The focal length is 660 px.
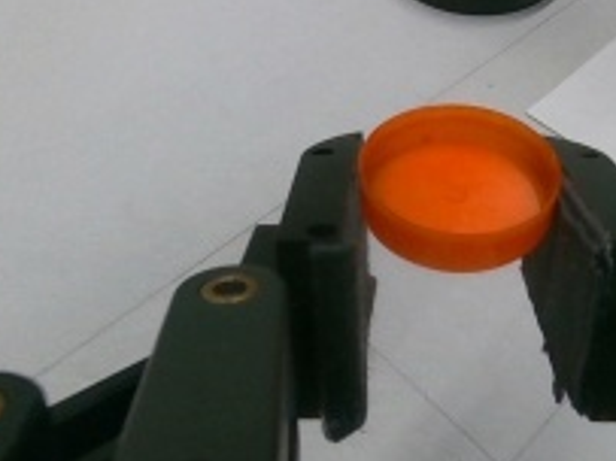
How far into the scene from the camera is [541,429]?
146 millimetres

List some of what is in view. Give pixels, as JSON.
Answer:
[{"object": "orange cap", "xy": [459, 186]}]

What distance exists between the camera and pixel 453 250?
0.09 m

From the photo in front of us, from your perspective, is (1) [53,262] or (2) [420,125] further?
(1) [53,262]

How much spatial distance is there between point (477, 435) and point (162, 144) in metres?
0.13

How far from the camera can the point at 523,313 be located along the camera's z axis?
164mm

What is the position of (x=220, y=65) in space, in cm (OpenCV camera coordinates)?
(-2.8, -5.5, 22.8)

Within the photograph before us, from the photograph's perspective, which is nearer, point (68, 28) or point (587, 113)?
point (587, 113)

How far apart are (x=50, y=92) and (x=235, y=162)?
6.9cm

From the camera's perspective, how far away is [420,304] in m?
0.17

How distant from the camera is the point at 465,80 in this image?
217 mm

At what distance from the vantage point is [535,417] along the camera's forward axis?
0.485ft

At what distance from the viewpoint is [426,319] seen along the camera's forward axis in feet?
0.54

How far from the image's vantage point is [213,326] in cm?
7.1

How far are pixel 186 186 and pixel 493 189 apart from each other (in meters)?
0.12

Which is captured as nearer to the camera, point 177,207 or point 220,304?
point 220,304

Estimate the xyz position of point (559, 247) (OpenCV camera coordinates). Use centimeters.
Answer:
(3.6, 0.2, 9.0)

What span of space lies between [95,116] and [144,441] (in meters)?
0.18
